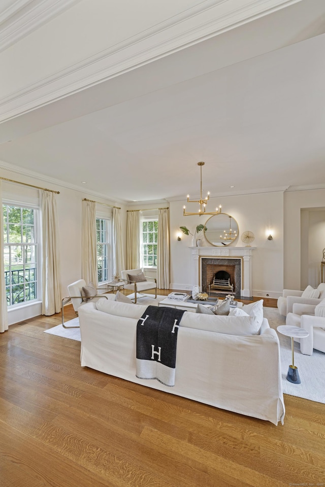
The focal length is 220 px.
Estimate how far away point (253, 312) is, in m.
2.383
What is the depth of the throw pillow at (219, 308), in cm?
259.6
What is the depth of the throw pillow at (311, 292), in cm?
386.7
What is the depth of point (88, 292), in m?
4.137
